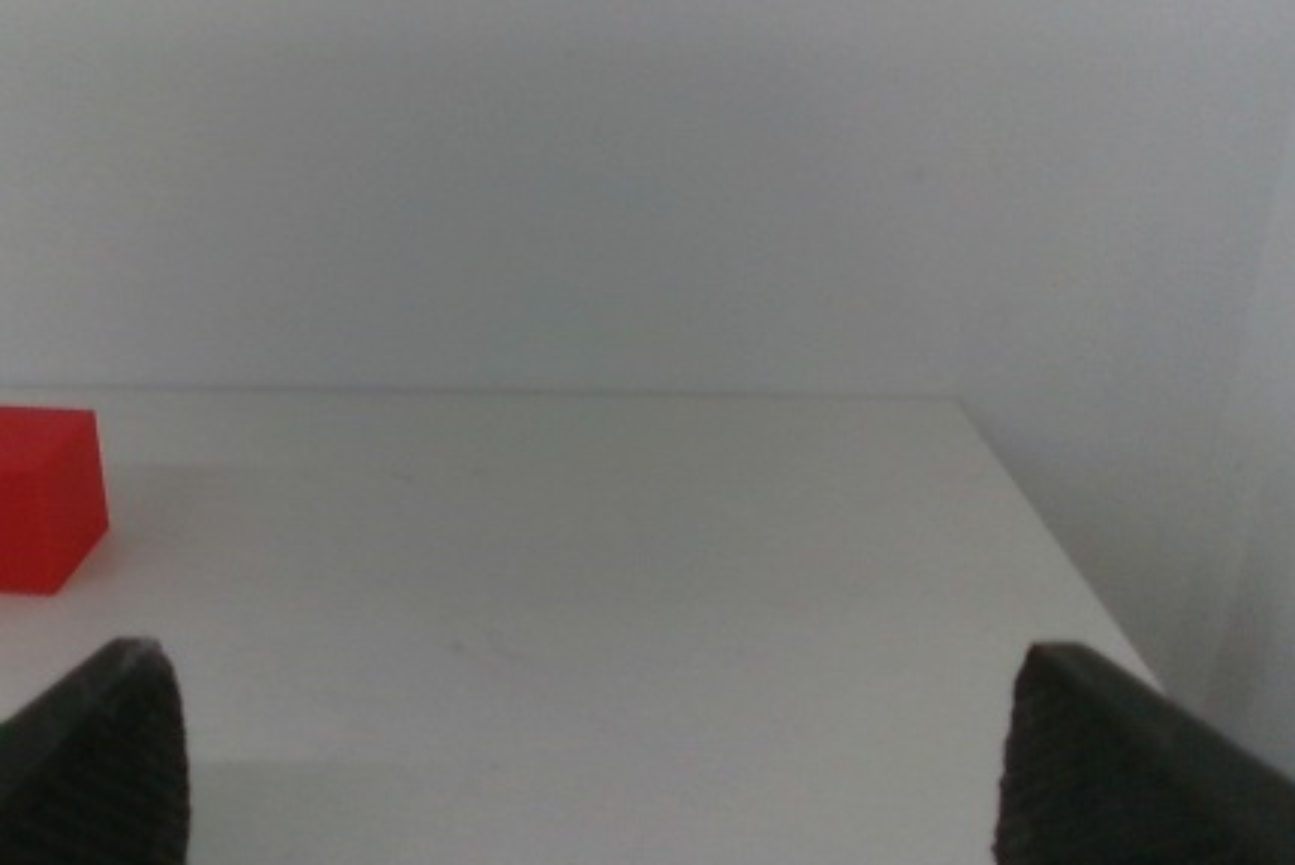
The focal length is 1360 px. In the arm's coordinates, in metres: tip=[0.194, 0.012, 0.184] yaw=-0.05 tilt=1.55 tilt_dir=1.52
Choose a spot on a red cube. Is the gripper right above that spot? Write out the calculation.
Red cube: pixel (1, 498)
Going straight down, the gripper lands: below the image
Gap right in the image ≈ -0.189 m
Gap up in the image ≈ 0.340 m
Image right, in the arm's axes = (cos(yaw), sin(yaw)) = (cos(-0.05), sin(-0.05)) = (0.999, -0.050)
Image up, in the arm's axes = (-sin(yaw), cos(yaw)) = (0.050, 0.999)
Move = gap right × image right + gap up × image up = -0.189 × (0.999, -0.050) + 0.340 × (0.050, 0.999) = (-0.172, 0.349) m
Goal = tip + move = (0.194, 0.012) + (-0.172, 0.349) = (0.022, 0.361) m
Length of the move = √((-0.172)² + 0.349²) = 0.389 m
Lined up (within 0.02 m)? 0.389 ≥ 0.02, so no
